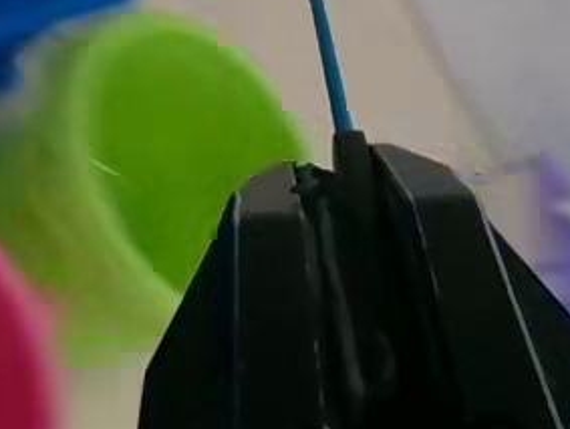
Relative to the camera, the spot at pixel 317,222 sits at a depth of 7 cm.
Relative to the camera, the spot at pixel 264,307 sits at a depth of 6 cm.
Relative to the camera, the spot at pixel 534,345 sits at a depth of 6 cm.
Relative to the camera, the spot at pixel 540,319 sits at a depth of 7 cm.
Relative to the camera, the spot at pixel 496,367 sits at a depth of 6 cm.
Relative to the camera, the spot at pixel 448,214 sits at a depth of 7 cm.
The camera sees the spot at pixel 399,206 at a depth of 8 cm.
